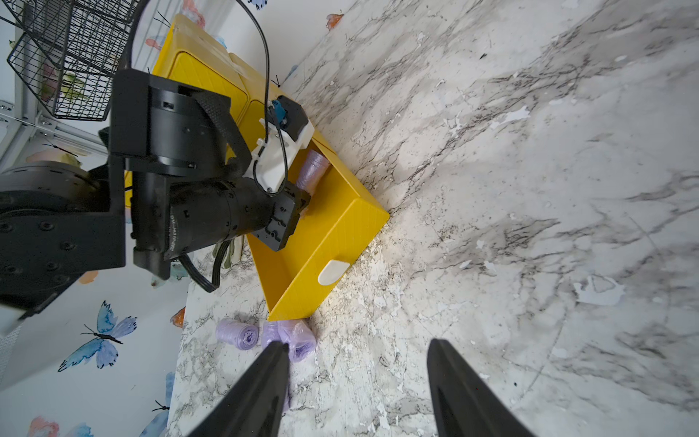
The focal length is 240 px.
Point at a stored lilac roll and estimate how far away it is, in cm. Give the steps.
Pixel: (297, 334)
Opposite edges: (289, 320), (306, 356)
Apparent size = √((306 - 289)² + (356 - 320)²) = 40 px
Physical size ≈ 4.9 cm
Depth = focal length × physical size / apparent size = 240 × 4.9 / 40 = 29.4 cm
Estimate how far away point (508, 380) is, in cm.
19.0
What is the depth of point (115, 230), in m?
0.148
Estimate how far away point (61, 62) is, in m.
0.340
